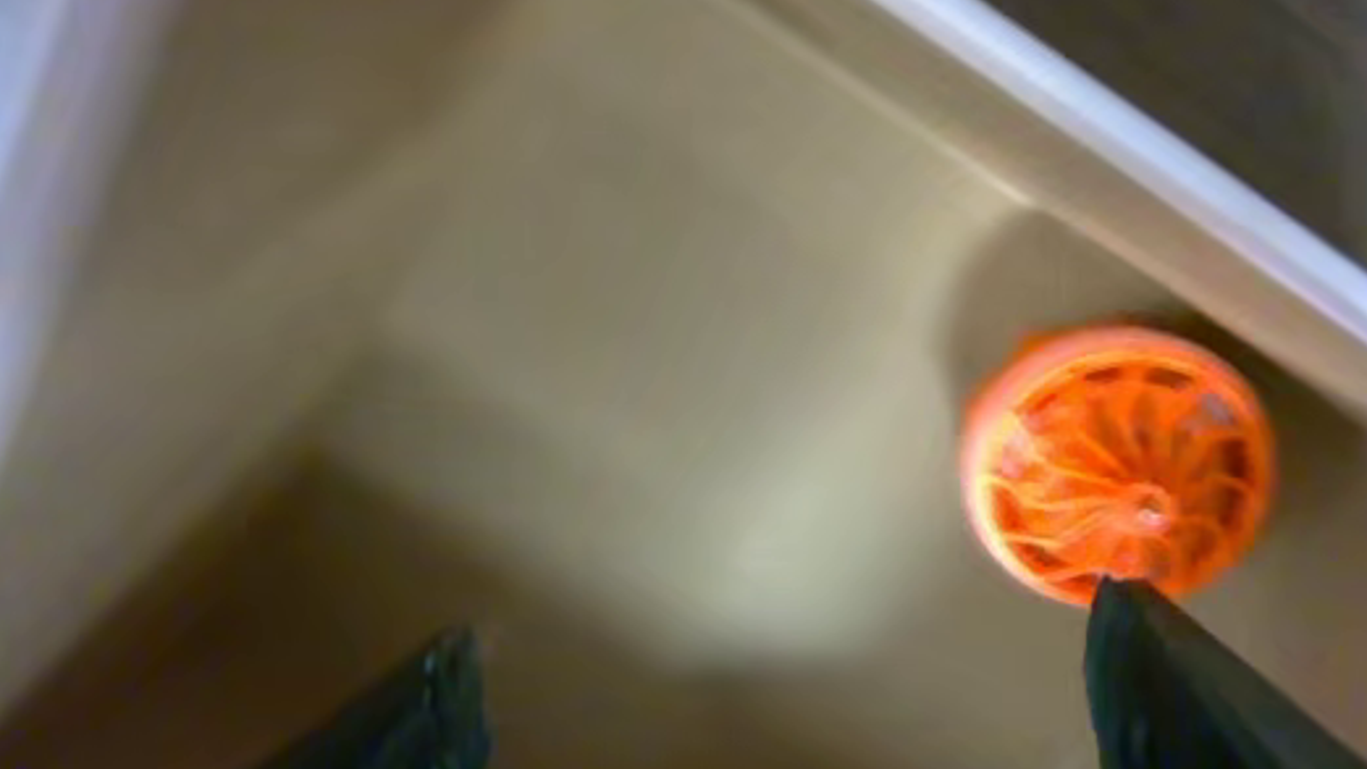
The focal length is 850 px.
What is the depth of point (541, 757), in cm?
20.4
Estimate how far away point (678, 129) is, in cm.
16.6
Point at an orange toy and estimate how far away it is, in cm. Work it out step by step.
Location: (1113, 444)
Edges: (965, 480), (1270, 446)
Apparent size = √((1270 - 965)² + (480 - 446)²) = 307 px
Real size ≈ 5.3 cm
Depth = focal length · real size / apparent size = 850 · 5.3 / 307 = 14.7 cm
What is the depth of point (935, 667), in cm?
18.6
